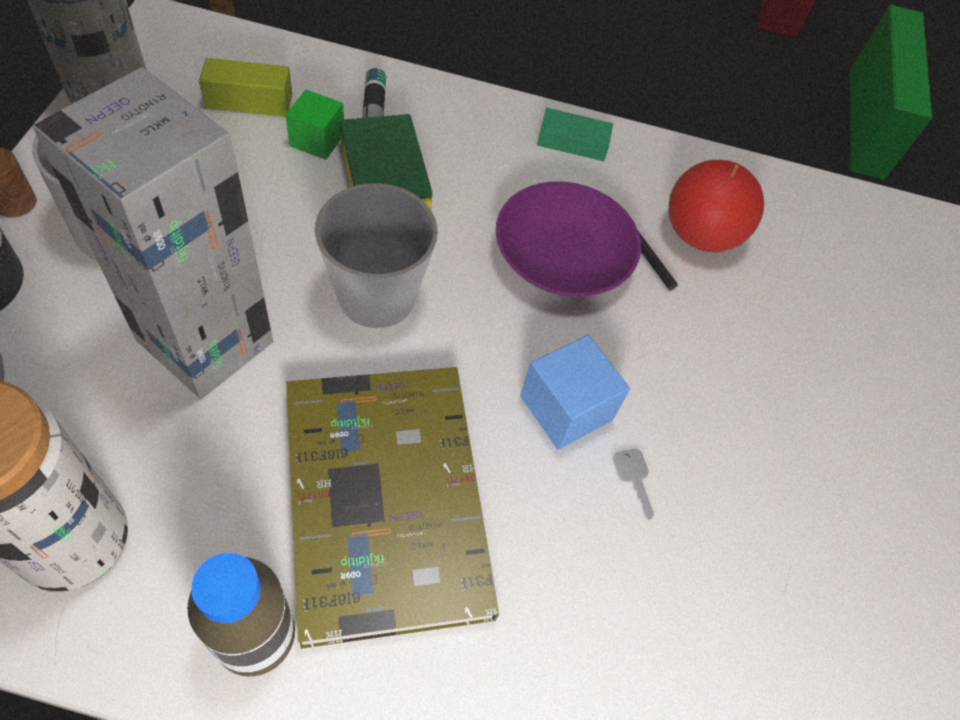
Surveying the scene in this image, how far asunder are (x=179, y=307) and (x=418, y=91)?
36.0 centimetres

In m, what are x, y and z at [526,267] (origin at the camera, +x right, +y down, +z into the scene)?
(0.036, -0.072, 0.622)

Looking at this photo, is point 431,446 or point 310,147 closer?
point 431,446

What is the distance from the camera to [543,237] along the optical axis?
0.643 m

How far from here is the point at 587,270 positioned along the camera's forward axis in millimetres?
630

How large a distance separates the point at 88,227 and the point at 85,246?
151 mm

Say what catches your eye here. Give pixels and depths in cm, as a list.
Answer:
- sponge (385, 154): 63.8 cm

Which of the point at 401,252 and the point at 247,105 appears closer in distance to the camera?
the point at 401,252

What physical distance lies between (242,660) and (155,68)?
52.8cm

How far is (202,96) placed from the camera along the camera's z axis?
668 mm

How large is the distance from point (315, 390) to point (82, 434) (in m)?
0.152

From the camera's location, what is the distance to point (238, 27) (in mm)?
740

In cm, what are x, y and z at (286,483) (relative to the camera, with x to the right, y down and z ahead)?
(-12.6, 8.0, 51.6)

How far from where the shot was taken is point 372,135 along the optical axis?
0.648m

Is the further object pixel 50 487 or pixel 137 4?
pixel 137 4

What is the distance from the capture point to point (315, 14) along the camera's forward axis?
7.162ft

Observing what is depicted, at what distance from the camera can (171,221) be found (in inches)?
16.04

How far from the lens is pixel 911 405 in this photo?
23.69 inches
